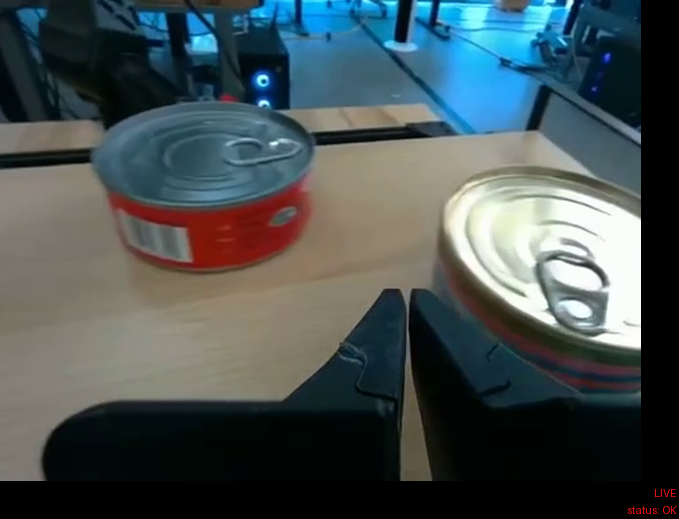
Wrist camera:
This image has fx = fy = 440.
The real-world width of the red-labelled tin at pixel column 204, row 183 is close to 7cm.
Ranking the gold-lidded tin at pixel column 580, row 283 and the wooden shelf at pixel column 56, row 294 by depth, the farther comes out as the wooden shelf.
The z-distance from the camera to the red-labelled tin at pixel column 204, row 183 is 16cm.
